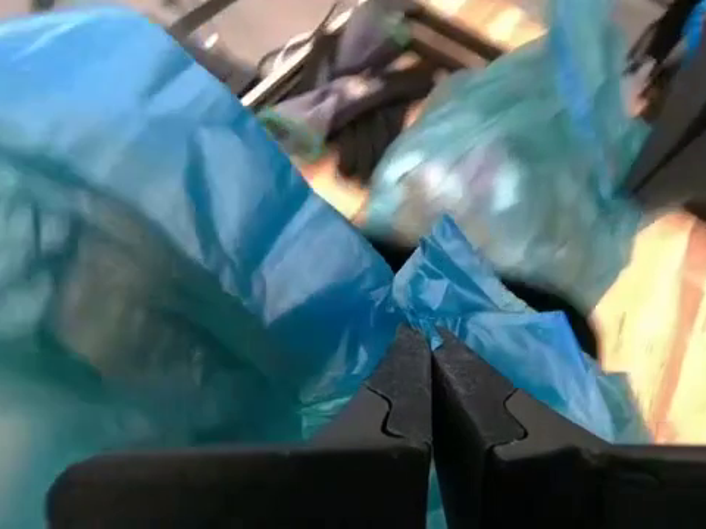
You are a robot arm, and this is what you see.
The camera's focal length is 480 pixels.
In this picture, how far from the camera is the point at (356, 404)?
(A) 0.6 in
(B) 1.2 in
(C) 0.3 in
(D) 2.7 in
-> (D) 2.7 in
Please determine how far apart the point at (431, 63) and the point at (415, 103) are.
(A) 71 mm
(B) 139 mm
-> (A) 71 mm
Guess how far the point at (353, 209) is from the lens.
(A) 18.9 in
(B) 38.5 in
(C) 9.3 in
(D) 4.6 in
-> (A) 18.9 in
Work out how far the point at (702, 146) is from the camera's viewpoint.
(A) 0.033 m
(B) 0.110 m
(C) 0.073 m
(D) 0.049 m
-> (B) 0.110 m
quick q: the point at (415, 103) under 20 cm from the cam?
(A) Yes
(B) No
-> (B) No
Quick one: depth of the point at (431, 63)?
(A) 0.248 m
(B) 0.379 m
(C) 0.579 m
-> (C) 0.579 m
